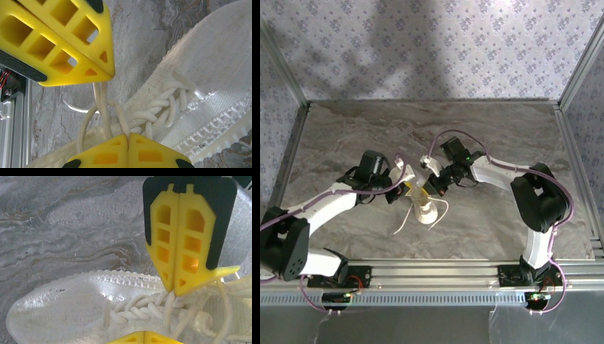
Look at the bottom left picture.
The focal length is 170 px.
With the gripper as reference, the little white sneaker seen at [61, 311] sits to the left.
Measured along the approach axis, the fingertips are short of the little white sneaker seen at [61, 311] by 6.2cm.
